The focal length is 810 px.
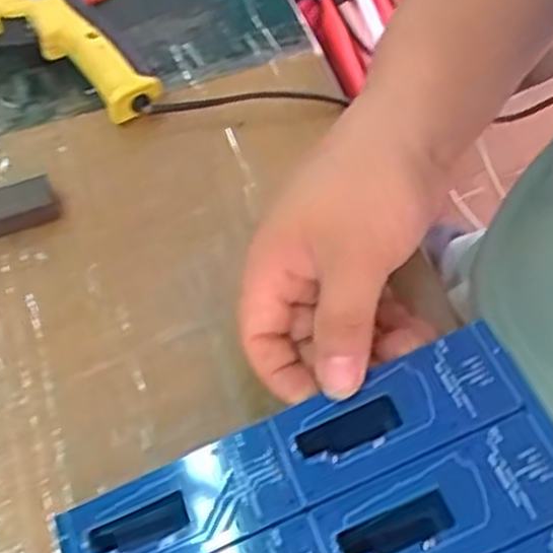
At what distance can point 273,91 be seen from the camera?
458 mm

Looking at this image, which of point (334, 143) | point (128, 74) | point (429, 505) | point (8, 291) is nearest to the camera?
point (429, 505)

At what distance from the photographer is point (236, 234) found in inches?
16.44

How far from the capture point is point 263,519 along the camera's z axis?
315 mm

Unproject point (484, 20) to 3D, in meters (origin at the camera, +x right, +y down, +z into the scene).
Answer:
(0.099, -0.121, 0.381)

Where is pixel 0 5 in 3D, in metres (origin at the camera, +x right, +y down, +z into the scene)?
(-0.160, -0.157, 0.456)

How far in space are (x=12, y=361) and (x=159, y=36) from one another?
22.3 cm

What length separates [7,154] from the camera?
444 millimetres

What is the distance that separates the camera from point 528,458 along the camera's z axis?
305 millimetres

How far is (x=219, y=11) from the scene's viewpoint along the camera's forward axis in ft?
1.64

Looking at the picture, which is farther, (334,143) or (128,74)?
(128,74)

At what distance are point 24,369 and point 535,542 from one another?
0.763 ft

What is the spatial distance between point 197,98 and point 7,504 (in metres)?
0.23

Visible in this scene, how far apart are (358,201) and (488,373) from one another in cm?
8.5

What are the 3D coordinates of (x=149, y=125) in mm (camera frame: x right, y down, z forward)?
(-72, -86, 456)

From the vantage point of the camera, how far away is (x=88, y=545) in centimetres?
32.4

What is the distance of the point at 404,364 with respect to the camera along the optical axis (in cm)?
33.3

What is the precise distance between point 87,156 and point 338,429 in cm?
21.4

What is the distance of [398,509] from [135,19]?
0.34 m

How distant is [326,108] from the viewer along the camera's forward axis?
0.46m

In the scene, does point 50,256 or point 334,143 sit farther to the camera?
point 50,256

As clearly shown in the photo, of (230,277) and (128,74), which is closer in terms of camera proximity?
(230,277)

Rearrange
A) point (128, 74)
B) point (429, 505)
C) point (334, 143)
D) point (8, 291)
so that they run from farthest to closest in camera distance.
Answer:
point (128, 74) → point (8, 291) → point (334, 143) → point (429, 505)
